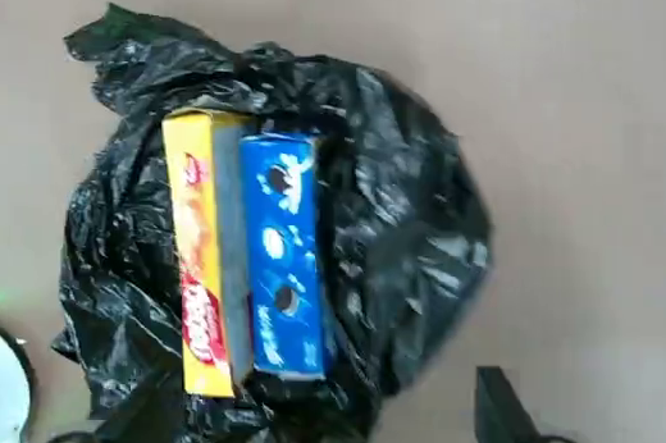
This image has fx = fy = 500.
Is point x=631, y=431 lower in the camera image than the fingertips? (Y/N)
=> Y
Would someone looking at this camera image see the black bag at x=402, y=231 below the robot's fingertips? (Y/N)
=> N
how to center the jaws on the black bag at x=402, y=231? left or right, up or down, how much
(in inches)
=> 1.2 inches right, then 0.9 inches up
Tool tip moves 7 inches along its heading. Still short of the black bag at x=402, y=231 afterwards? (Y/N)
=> N
